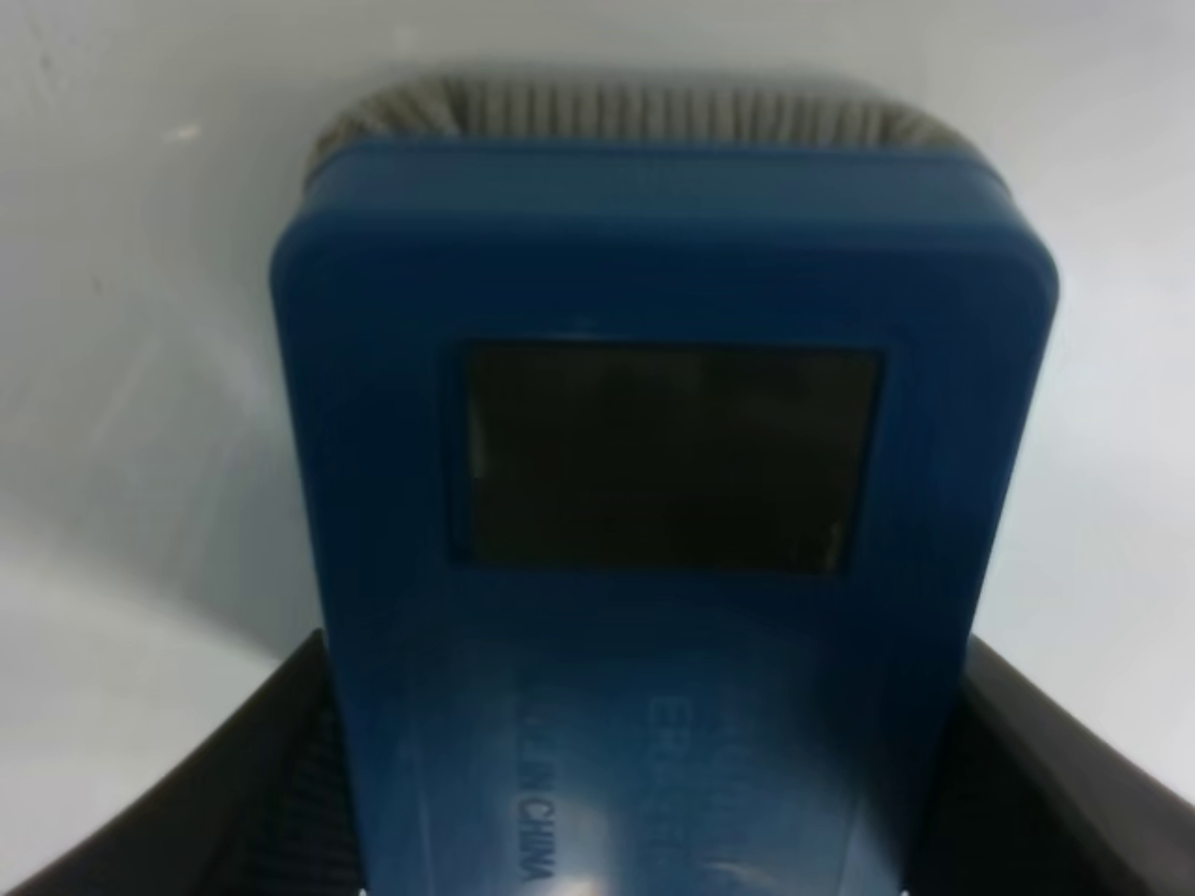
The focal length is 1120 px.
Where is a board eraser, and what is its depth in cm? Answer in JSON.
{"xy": [665, 559], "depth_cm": 9.0}
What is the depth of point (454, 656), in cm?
9.4
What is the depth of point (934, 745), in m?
0.098
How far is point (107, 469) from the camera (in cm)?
11.0
